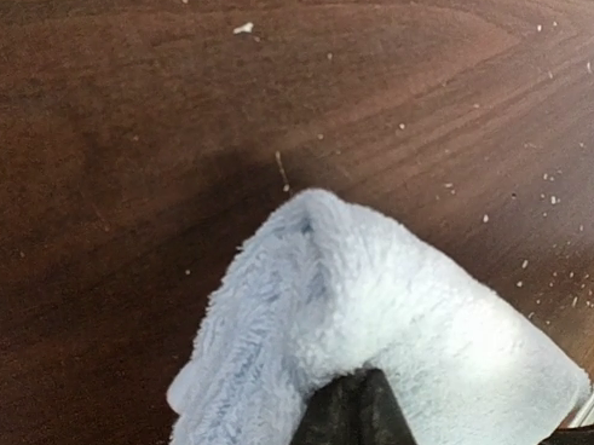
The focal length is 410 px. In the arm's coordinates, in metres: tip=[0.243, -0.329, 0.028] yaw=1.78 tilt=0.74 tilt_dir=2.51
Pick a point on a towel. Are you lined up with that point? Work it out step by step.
Towel: at (333, 293)
Spot straight below the gripper: (305, 355)
Gap right in the image ≈ -0.011 m (measured in the arm's xy plane; from this camera angle, the point appears right of the landing spot)
Gap up in the image ≈ 0.028 m
Image right, in the arm's axes = (cos(yaw), sin(yaw)) = (cos(1.78), sin(1.78)) = (-0.208, 0.978)
Image up, in the arm's axes = (-sin(yaw), cos(yaw)) = (-0.978, -0.208)
Move = gap right · image right + gap up · image up = -0.011 · (-0.208, 0.978) + 0.028 · (-0.978, -0.208) = (-0.025, -0.017) m
Target = tip + move = (0.243, -0.329) + (-0.025, -0.017) = (0.218, -0.346) m
Length of the move = √((-0.025)² + (-0.017)²) = 0.030 m
Lined up (within 0.02 m)? 0.030 ≥ 0.02, so no
